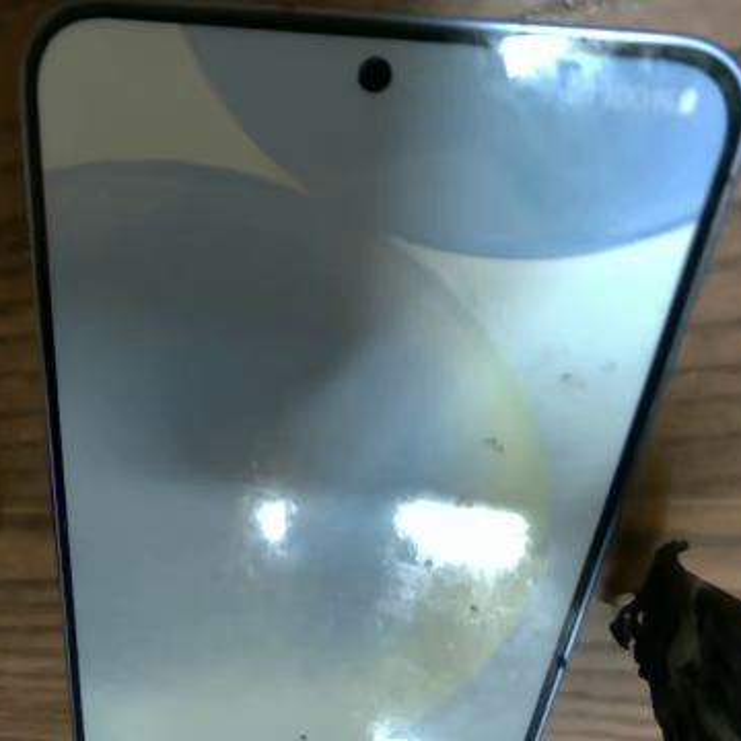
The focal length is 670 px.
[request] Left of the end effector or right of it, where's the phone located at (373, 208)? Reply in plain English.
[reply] I'd say right.
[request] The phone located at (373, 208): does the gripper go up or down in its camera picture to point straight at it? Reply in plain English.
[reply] Go up to aim at the phone located at (373, 208).
